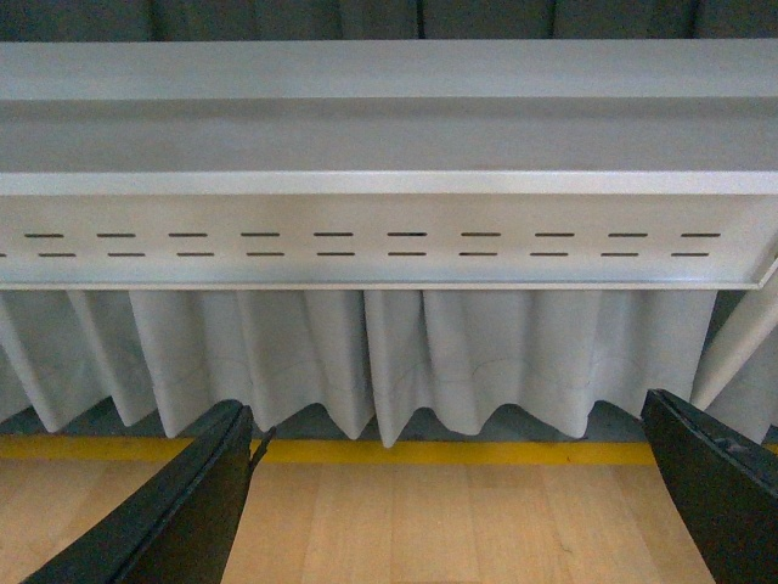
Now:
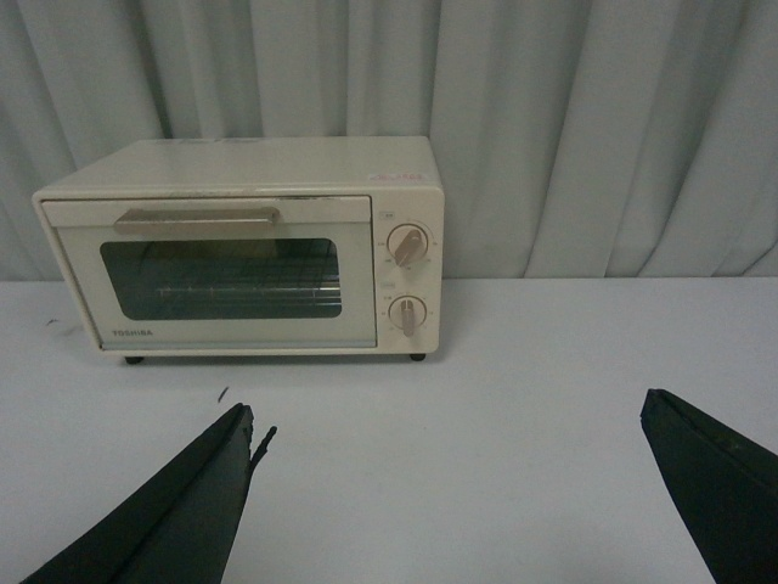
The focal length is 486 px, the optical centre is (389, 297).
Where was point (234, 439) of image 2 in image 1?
on the gripper
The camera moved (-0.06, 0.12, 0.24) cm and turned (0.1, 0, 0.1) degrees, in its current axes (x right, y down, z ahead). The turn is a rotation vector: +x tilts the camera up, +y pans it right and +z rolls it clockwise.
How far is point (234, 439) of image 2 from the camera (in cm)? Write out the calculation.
Match in image 1: it moves with the camera, so can't triangulate
Depth ≈ 8.9 cm
